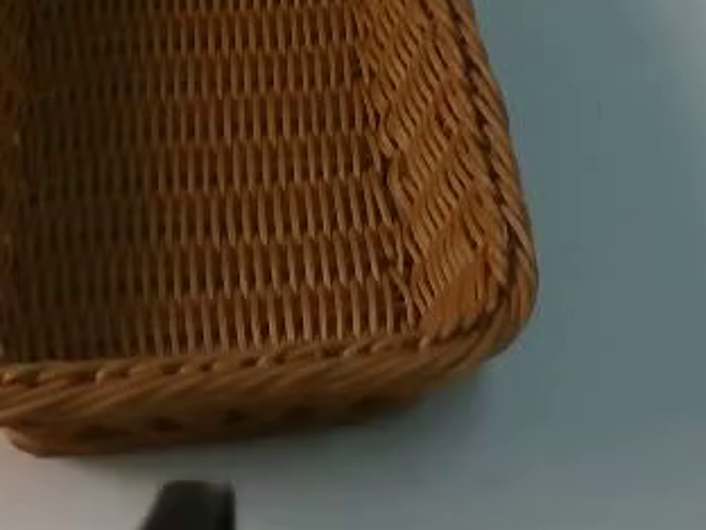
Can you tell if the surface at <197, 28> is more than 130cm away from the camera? nope
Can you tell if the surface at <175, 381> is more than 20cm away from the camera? yep
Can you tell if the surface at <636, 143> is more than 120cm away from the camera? nope
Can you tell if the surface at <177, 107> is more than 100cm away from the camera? nope
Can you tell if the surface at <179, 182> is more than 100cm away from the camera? nope
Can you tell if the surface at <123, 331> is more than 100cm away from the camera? nope
